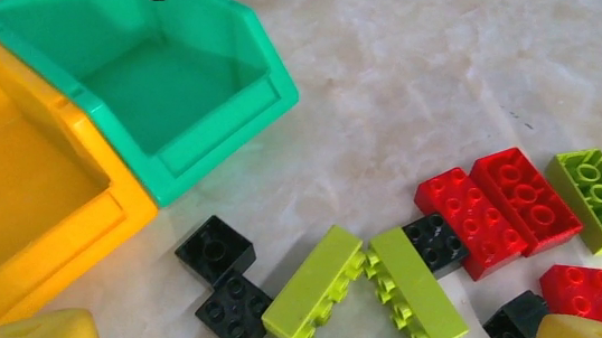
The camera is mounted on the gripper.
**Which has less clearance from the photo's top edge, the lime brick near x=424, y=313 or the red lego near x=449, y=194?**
The red lego

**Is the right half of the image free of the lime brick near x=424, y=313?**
No

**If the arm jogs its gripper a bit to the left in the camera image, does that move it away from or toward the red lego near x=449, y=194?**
Away from

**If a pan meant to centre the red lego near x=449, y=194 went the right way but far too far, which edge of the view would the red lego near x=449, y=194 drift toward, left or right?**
Left

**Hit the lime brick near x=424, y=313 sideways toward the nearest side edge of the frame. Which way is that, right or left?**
Right

